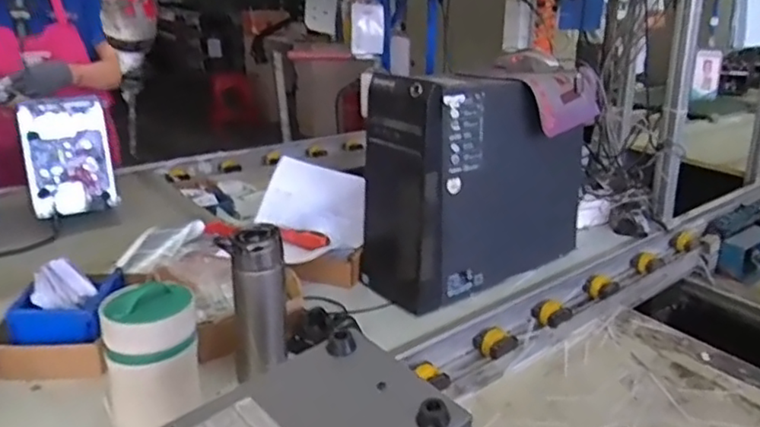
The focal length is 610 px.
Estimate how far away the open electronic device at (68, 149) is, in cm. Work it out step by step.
Edge pixels: (57, 98), (78, 214)
Real size ≈ 25.4 cm
Size in the image = sqrt((78 - 57)^2 + (214 - 98)^2) = 118 px
Depth = focal length * real size / size in the image = 610 * 25.4 / 118 = 131.3 cm
